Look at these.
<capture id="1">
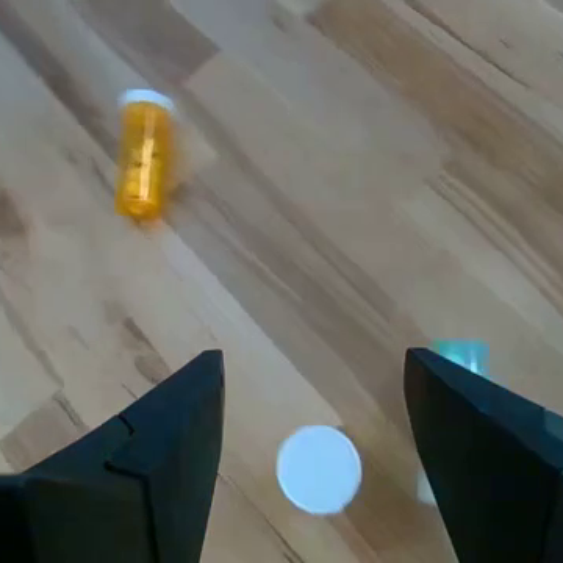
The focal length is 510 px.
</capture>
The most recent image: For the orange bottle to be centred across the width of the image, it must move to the right.
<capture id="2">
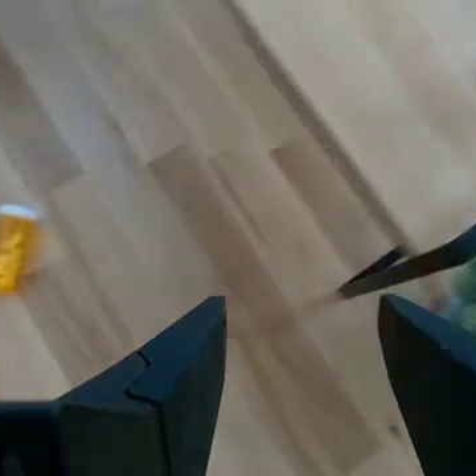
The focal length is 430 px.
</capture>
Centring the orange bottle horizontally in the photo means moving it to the right.
